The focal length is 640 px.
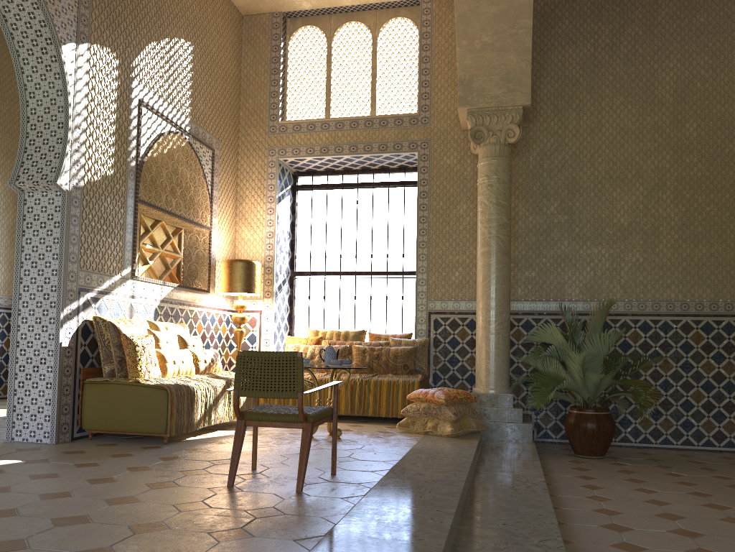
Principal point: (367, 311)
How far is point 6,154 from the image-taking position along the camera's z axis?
1349 centimetres

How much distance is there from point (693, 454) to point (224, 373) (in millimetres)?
7738

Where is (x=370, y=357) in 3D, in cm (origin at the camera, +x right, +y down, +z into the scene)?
(4, 81, 1120)

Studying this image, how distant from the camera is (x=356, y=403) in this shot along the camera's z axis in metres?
10.6

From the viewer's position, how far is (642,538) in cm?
559

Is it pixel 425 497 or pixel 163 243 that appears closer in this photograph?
pixel 425 497

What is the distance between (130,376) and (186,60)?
226 inches

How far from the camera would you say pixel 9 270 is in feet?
44.7

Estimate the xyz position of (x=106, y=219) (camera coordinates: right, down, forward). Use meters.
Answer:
(-3.56, -1.25, 8.68)

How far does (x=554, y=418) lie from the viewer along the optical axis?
36.9 ft

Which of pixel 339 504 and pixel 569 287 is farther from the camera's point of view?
pixel 569 287

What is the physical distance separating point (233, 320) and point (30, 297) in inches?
165

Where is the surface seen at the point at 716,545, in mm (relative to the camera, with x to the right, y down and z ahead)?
(2979, 1996, 5421)

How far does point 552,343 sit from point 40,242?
7.59 m

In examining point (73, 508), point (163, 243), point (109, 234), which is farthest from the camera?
point (163, 243)

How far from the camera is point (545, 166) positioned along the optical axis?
454 inches

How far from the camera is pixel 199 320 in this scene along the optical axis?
11297mm

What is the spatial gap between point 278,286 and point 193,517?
8417mm

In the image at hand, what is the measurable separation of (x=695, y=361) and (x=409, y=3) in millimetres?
8510

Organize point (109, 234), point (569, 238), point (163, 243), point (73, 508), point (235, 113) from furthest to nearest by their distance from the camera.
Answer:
point (235, 113), point (569, 238), point (163, 243), point (109, 234), point (73, 508)

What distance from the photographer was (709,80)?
36.2 ft

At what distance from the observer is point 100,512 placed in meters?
4.67
